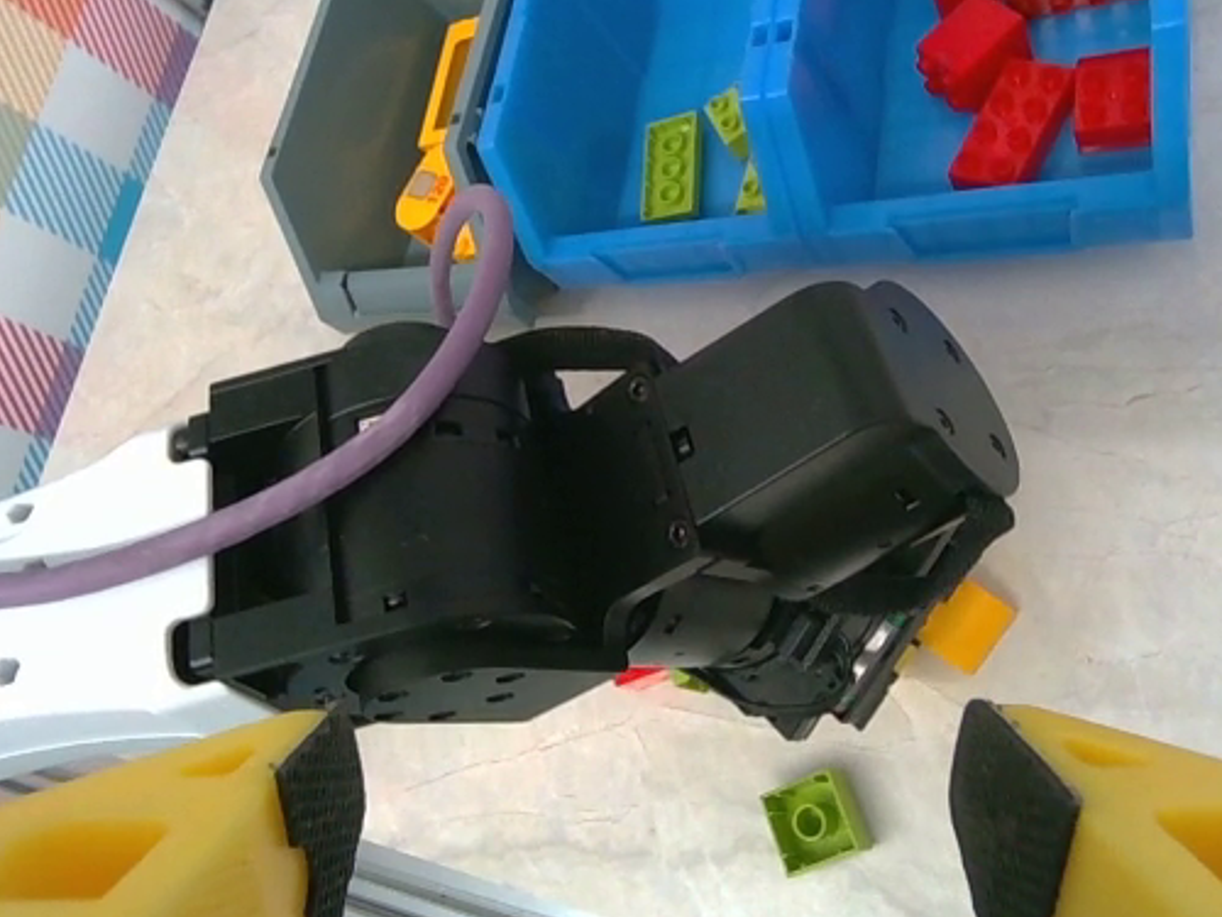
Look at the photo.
> Does the green lego at (x=819, y=817) stretch wider than 50mm?
no
> In this picture, how far from the camera is the yellow lego at (x=973, y=624)?
approximately 374mm
> camera to the green lego at (x=819, y=817) distance pls
approximately 376mm
